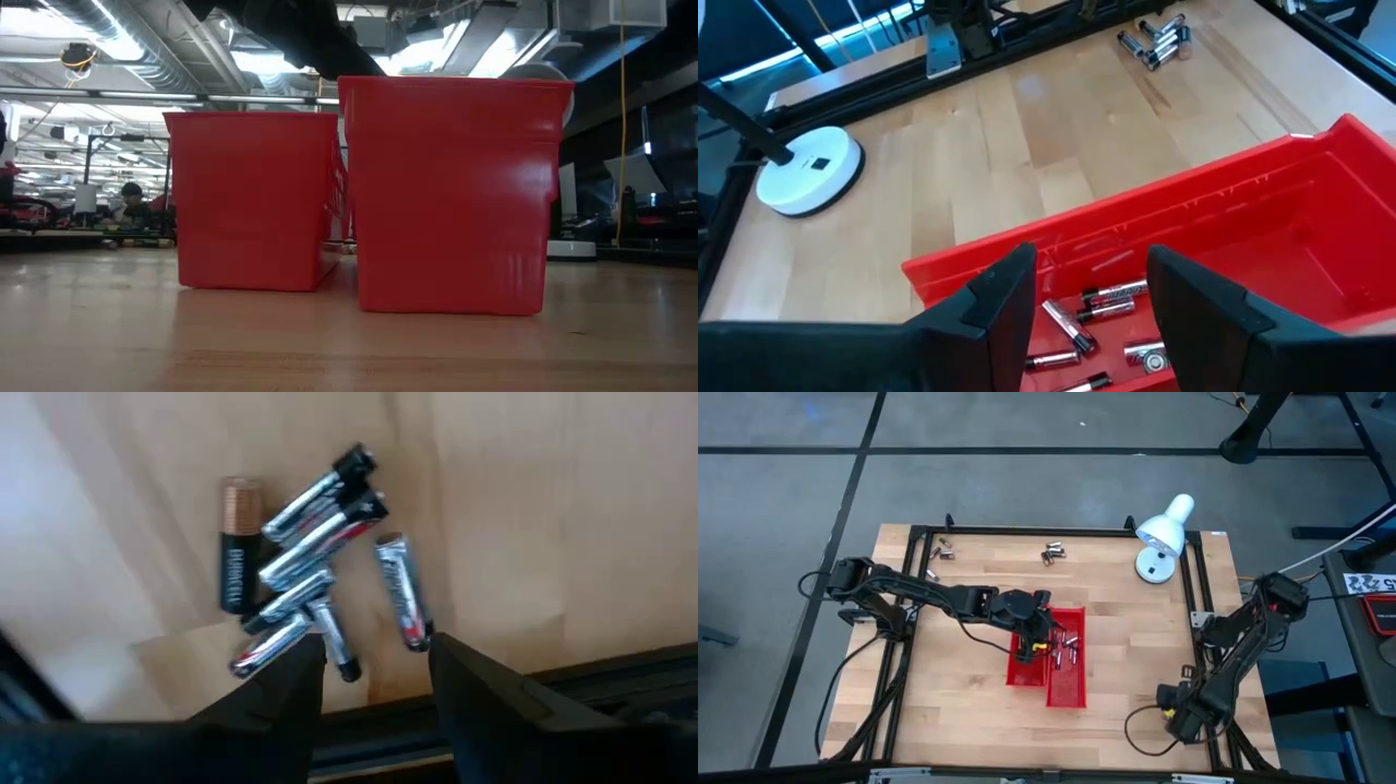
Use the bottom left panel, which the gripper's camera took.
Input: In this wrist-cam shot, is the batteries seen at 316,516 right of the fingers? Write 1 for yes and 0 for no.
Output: 0
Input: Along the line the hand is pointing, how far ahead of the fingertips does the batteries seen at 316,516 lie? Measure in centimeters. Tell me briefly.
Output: Close to 2 cm.
